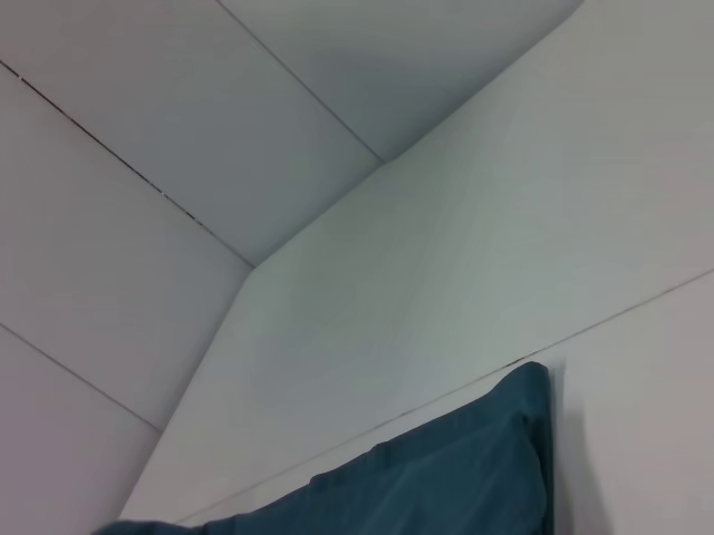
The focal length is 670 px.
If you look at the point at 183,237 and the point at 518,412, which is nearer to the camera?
the point at 518,412

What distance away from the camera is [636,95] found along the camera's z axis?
609 millimetres

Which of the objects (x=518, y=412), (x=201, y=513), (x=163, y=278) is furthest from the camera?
(x=163, y=278)

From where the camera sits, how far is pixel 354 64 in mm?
977

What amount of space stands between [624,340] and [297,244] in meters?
0.837

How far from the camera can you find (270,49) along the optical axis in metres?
0.987

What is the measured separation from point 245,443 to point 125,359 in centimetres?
39.6

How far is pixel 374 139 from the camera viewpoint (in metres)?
1.058

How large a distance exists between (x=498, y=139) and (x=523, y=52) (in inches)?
7.76

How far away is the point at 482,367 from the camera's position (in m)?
0.508

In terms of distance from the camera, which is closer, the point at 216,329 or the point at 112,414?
the point at 112,414

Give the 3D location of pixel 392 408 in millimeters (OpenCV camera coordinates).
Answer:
(25, 116, 571)

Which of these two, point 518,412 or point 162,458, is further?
point 162,458

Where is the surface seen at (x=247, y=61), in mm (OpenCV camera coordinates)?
(-172, -311, 1007)

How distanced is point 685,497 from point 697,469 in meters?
0.015

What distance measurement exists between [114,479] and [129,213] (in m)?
0.443

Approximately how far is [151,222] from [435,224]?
24.60 inches

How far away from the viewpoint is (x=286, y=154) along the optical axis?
1.109 metres

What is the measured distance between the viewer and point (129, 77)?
106.3cm

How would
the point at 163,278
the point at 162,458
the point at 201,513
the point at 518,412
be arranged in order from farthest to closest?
the point at 163,278
the point at 162,458
the point at 201,513
the point at 518,412

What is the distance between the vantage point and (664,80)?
1.927 ft

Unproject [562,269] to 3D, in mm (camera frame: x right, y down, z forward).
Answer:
(151, -2, 512)

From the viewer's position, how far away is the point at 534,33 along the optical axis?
90.2 cm
